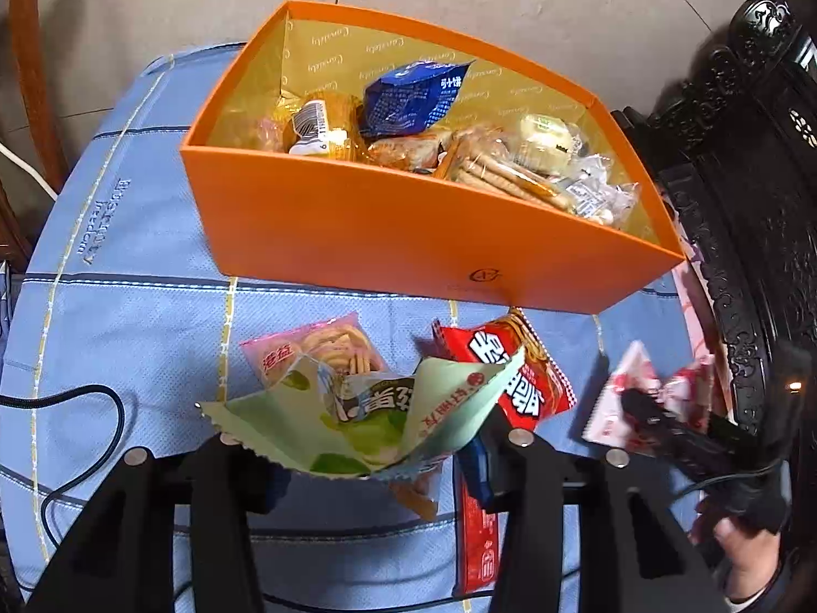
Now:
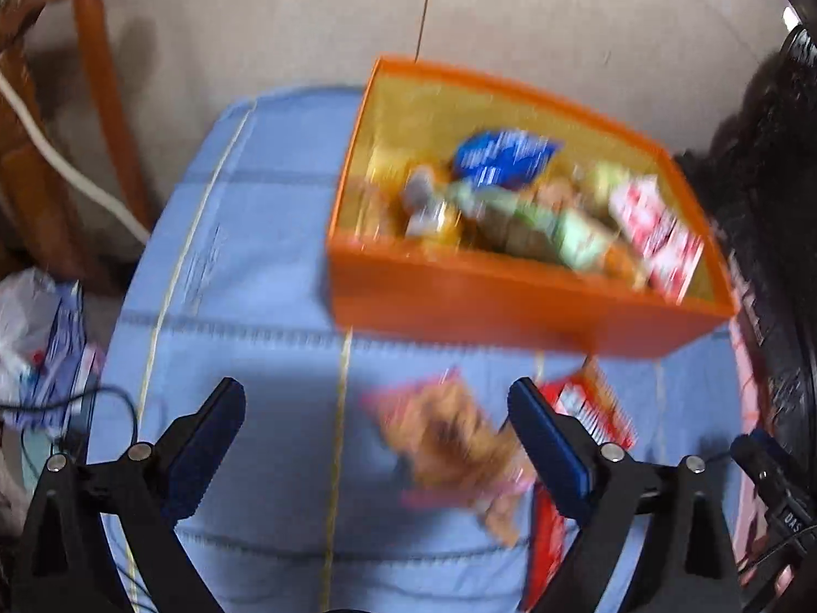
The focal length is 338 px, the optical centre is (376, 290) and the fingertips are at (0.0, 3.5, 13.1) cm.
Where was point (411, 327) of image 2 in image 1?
[302, 271]
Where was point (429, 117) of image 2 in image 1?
[338, 60]
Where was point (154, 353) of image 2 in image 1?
[50, 313]
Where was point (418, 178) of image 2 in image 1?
[309, 105]
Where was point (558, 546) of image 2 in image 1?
[491, 523]
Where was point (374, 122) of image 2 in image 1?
[278, 64]
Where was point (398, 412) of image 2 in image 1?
[280, 358]
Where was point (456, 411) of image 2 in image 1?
[348, 357]
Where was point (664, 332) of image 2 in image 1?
[598, 279]
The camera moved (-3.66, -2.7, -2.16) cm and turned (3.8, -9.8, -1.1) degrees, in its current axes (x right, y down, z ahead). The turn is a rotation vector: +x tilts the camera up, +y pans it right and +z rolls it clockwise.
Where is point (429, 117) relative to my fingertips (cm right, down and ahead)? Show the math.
Match in image 1: (338, 60)
Lens distortion: too large to triangulate
Estimated depth: about 29.6 cm
Right of the camera: about 5.2 cm
Down from the camera: about -16.9 cm
Offset = (right, down, depth) - fingertips = (5.2, -16.9, 29.6) - (0.0, 3.5, 13.1) = (5.2, -20.4, 16.5) cm
Would closing now pinch that exact spot? no
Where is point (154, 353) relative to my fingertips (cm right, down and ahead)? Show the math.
Match in image 1: (50, 313)
Lens distortion: too large to triangulate
Estimated depth: about 22.4 cm
Right of the camera: about -17.7 cm
Down from the camera: about 5.0 cm
Offset = (right, down, depth) - fingertips = (-17.7, 5.0, 22.4) - (0.0, 3.5, 13.1) = (-17.7, 1.5, 9.3) cm
Would closing now pinch that exact spot? no
